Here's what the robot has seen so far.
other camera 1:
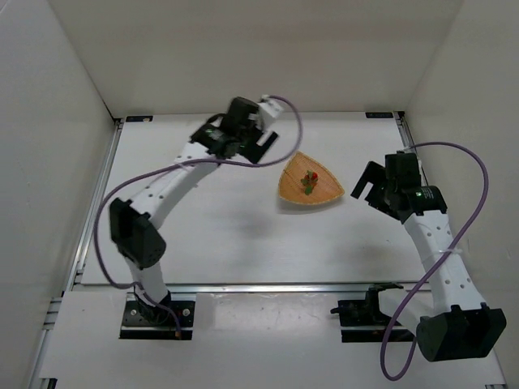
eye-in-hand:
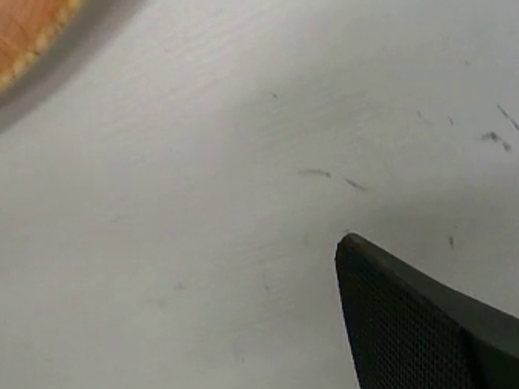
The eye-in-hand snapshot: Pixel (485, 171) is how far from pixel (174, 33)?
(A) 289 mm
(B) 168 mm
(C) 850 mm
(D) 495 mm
B
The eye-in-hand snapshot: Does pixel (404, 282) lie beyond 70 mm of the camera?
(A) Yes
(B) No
A
